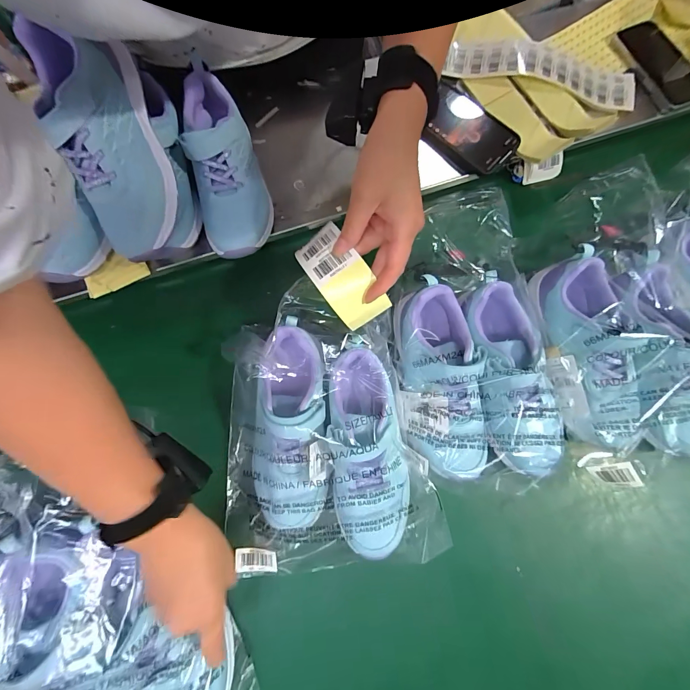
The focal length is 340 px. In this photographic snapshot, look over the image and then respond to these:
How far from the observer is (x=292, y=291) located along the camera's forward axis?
357 millimetres

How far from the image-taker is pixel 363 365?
15.21 inches

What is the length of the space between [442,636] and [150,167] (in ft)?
2.143

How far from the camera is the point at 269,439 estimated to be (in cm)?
38.1

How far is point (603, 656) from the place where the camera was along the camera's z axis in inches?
14.73

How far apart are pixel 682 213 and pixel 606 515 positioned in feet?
1.301

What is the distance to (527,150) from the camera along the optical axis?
48.7cm

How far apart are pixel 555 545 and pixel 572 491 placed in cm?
6.9

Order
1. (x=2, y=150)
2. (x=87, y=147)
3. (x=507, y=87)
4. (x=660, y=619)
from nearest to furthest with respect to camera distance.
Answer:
(x=2, y=150) → (x=87, y=147) → (x=660, y=619) → (x=507, y=87)

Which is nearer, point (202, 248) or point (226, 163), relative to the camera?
point (226, 163)

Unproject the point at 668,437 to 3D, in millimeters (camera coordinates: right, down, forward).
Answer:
(361, 103, 378)

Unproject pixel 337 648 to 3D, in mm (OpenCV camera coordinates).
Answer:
(-10, 421, 470)

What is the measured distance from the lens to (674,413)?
0.392 m

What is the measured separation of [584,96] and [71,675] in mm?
914

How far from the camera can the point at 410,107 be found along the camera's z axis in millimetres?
282

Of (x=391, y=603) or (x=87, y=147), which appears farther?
(x=391, y=603)

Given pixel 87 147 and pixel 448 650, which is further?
pixel 448 650

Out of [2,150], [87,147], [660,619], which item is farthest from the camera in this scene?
[660,619]

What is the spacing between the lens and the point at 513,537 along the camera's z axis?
16.41 inches

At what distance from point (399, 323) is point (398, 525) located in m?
0.241

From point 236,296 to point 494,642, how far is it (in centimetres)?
53.7

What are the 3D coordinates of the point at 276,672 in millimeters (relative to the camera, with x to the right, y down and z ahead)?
(-93, 448, 463)

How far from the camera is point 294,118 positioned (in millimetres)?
530
